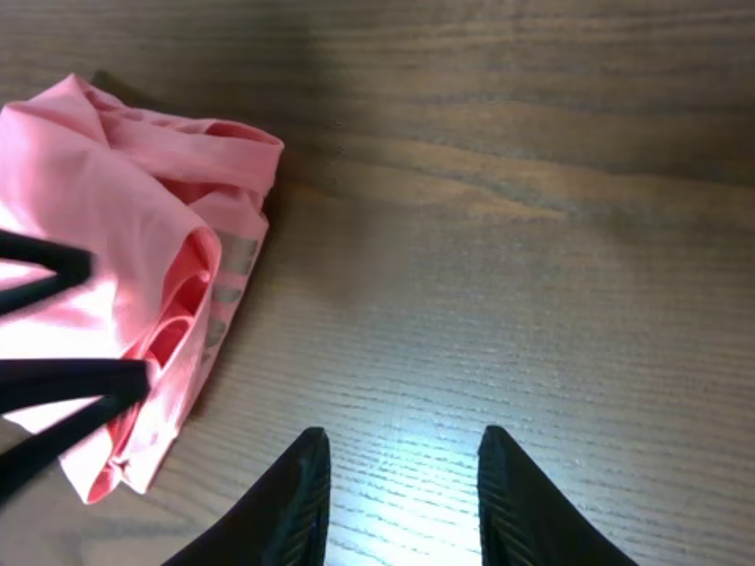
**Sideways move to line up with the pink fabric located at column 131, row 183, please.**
11.8 centimetres to the left.

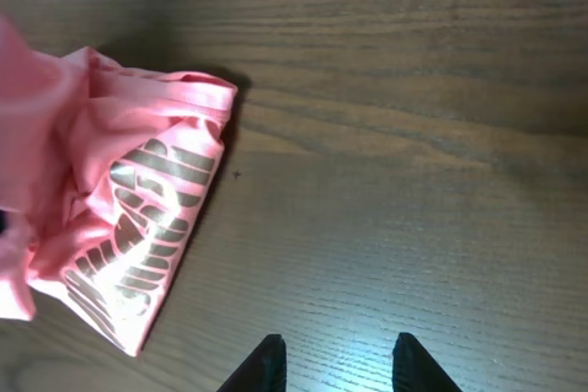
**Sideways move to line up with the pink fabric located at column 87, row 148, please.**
18.0 centimetres to the left.

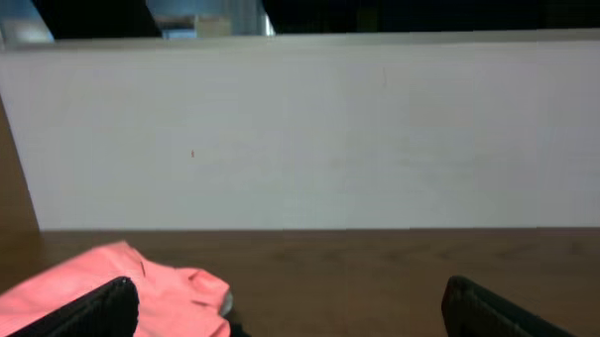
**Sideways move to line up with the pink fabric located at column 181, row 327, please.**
9.2 centimetres to the left.

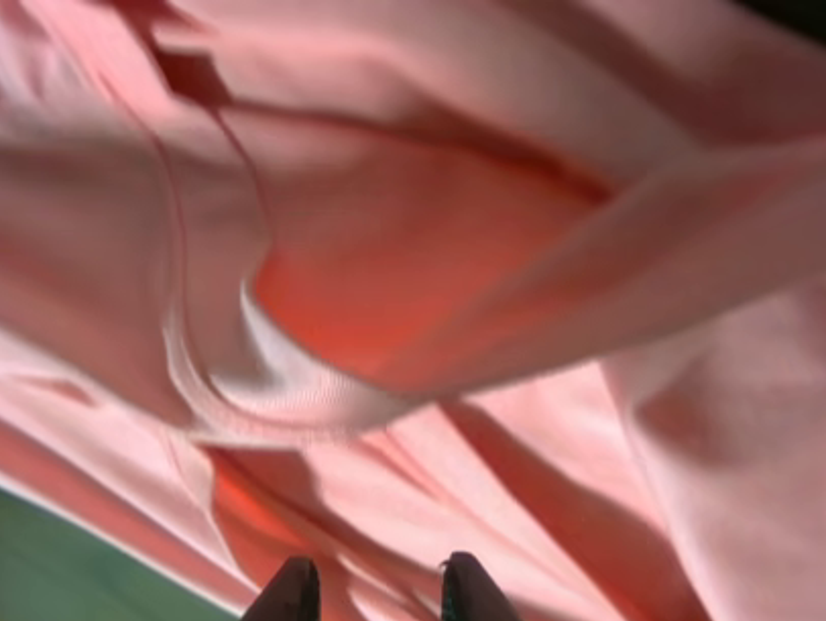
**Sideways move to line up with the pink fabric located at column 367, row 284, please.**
0.3 centimetres to the left.

